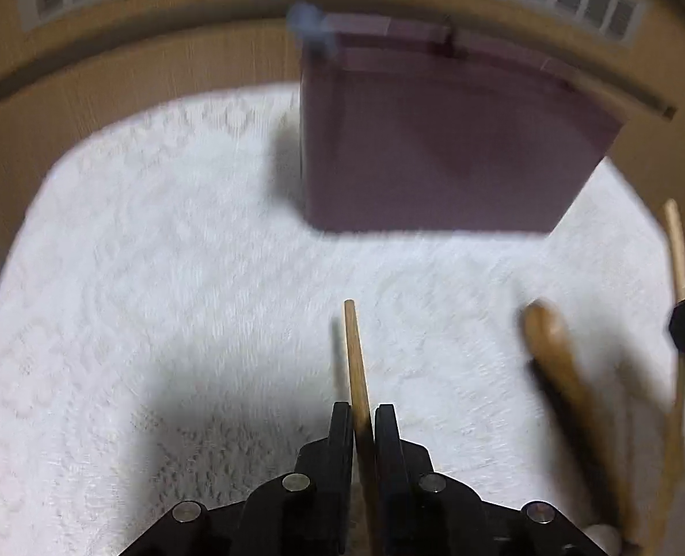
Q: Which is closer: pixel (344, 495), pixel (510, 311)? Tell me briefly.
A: Pixel (344, 495) is nearer.
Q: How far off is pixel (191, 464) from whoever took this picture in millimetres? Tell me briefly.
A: Approximately 117 mm.
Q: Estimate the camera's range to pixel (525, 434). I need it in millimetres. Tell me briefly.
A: Roughly 134 mm from the viewpoint.
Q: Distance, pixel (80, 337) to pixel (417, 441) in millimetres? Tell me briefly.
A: About 172 mm.
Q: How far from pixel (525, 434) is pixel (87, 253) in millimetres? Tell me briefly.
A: That's roughly 262 mm.
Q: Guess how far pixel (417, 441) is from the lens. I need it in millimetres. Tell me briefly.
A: I'd say 131 mm.
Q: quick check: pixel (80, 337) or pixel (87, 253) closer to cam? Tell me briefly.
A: Pixel (80, 337) is nearer the lens.
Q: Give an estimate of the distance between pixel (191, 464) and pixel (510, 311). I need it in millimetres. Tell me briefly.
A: The distance is about 172 mm.
